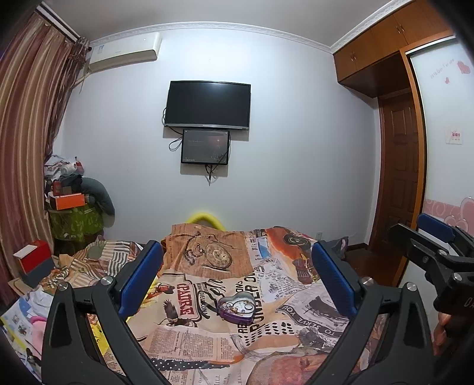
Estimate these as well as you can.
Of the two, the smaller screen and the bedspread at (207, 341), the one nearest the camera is the bedspread.
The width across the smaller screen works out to 0.392 m.
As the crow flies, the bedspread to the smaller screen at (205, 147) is 1.386 m.
